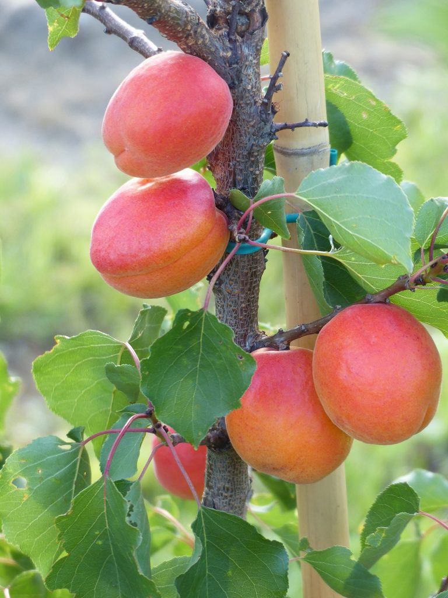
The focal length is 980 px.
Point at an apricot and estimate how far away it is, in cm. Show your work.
Position in the image: (377, 373)
Endpoints: (353, 305), (401, 440)
Size in the image = √((401 − 353)² + (440 − 305)²) = 143 px
Physical size ≈ 5.0 cm
Distance = focal length × physical size / size in the image = 980 × 5.0 / 143 = 34.3 cm
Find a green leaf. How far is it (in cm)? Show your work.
Position in the image: (195, 374)
Endpoints: (183, 436), (208, 314)
Size in the image = √((208 − 183)² + (436 − 314)²) = 125 px
Physical size ≈ 4.3 cm
Distance = focal length × physical size / size in the image = 980 × 4.3 / 125 = 33.7 cm
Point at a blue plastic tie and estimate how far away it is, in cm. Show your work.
Position in the image: (269, 231)
Endpoints: (235, 254), (337, 159)
Size in the image = √((337 − 235)² + (254 − 159)²) = 139 px
Physical size ≈ 5.4 cm
Distance = focal length × physical size / size in the image = 980 × 5.4 / 139 = 38.1 cm
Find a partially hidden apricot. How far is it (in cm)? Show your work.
Position in the image: (158, 235)
Endpoints: (96, 268), (214, 204)
Size in the image = √((214 − 96)² + (268 − 204)²) = 134 px
Physical size ≈ 4.8 cm
Distance = focal length × physical size / size in the image = 980 × 4.8 / 134 = 35.1 cm
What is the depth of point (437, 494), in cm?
46.8
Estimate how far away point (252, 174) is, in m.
0.372
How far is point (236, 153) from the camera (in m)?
0.369
